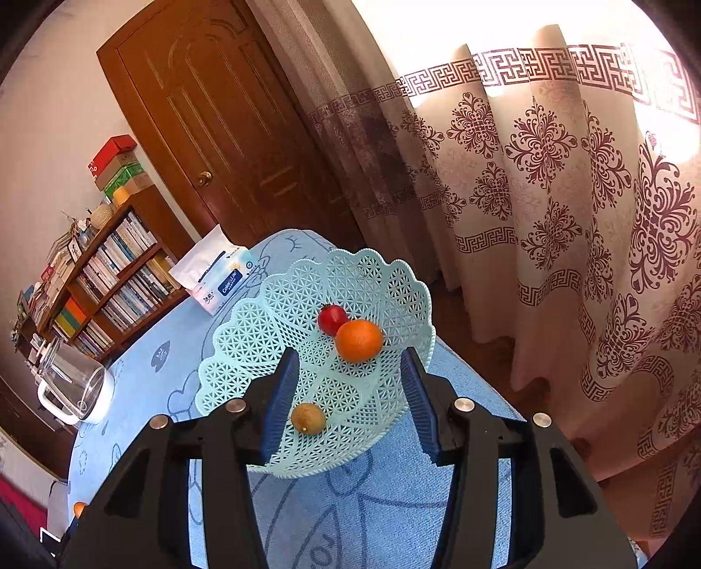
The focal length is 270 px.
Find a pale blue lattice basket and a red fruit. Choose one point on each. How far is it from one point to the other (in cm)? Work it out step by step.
Pale blue lattice basket: at (361, 400), depth ≈ 20.2 cm
Red fruit: at (332, 317), depth ≈ 25.5 cm
Gap in the image plane ≈ 6.7 cm
Depth gap = 25.5 - 20.2 = 5.3 cm
Total distance = sqrt(gap in the image plane^2 + depth gap^2) = sqrt(6.7^2 + 5.3^2) = 8.5 cm
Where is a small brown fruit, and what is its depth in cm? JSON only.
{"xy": [307, 417], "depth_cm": 17.9}
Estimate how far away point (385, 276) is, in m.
0.239
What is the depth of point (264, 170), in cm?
117.3
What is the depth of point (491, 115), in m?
0.394
